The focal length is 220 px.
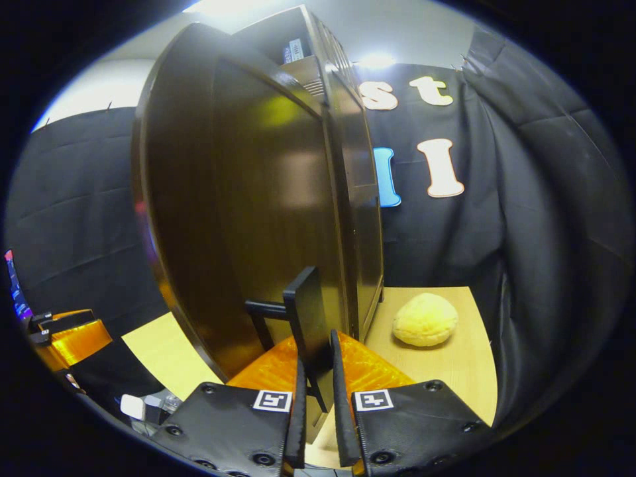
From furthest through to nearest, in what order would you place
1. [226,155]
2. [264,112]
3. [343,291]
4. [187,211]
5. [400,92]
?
[400,92]
[343,291]
[264,112]
[226,155]
[187,211]

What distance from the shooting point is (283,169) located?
0.161 meters

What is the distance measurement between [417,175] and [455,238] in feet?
1.159

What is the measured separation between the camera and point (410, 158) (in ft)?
2.686

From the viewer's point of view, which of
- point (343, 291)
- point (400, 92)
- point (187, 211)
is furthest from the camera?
point (400, 92)

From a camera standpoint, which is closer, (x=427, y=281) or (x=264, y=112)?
(x=264, y=112)

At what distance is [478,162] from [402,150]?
0.361 m

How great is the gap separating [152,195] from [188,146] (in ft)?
0.107

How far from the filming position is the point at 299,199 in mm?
188

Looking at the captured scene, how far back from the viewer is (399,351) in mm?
445

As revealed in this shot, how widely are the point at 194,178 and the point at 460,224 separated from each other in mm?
960

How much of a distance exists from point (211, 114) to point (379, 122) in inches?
38.72

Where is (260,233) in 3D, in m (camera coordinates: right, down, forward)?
(-0.036, -0.004, 0.132)

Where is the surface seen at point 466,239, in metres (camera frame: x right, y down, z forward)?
(0.645, 0.000, 0.764)

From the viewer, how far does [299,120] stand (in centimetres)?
18.8

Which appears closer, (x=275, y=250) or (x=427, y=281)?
(x=275, y=250)

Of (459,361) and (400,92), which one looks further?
(400,92)

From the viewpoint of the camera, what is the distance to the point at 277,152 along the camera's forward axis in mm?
151

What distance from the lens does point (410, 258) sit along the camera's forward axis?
90.2 centimetres

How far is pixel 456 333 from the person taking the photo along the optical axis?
0.449m

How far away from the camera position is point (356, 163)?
0.361 meters

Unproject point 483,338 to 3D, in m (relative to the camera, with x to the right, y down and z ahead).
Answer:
(0.451, 0.303, 0.387)

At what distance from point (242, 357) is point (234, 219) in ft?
0.301
